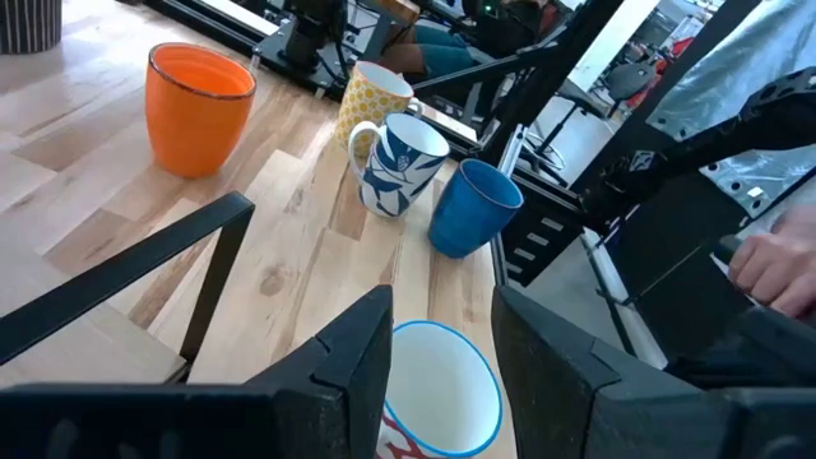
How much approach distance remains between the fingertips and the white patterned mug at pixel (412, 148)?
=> Around 35.7 cm to go.
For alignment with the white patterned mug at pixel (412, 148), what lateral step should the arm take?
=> Probably 1.0 cm left.
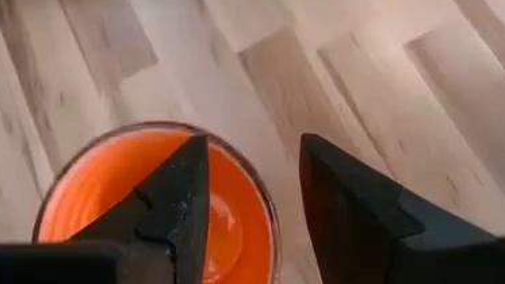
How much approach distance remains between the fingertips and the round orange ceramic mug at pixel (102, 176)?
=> Around 4.8 cm to go.
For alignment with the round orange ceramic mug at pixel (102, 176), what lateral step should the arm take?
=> Probably 5.5 cm left.
